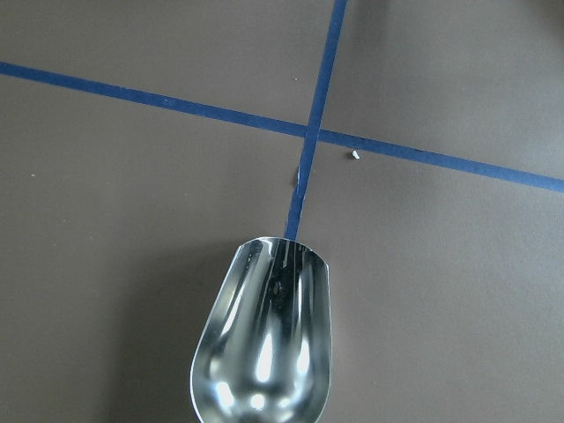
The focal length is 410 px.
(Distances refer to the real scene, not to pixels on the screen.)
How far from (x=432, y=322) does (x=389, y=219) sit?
0.09 metres

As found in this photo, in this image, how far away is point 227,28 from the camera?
0.34m

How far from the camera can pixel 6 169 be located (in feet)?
1.08

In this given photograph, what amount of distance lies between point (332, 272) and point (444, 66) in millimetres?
195

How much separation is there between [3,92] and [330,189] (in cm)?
28.1

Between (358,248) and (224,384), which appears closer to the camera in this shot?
(224,384)

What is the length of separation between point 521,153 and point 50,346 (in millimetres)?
411

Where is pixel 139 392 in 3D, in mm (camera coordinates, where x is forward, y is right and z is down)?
(320, -113, 144)

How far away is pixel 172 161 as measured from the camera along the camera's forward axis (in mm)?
333

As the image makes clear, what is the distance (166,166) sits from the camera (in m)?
0.33

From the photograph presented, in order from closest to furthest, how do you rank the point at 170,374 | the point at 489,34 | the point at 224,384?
the point at 224,384 → the point at 170,374 → the point at 489,34

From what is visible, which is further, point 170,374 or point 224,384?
point 170,374

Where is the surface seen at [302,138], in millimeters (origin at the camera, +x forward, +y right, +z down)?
(335, 16, -59)

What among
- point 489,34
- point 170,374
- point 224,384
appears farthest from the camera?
point 489,34

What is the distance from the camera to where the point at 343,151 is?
33.5 cm

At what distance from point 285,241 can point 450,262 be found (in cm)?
13.5

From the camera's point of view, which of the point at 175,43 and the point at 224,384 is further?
the point at 175,43

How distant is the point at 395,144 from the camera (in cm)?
33.5

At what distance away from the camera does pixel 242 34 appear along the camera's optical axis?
0.34 metres

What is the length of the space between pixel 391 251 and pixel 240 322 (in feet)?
0.43

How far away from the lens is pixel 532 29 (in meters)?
0.34

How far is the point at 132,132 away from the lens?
334 mm

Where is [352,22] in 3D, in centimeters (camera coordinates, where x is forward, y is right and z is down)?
(34.2, 5.9, -15.8)
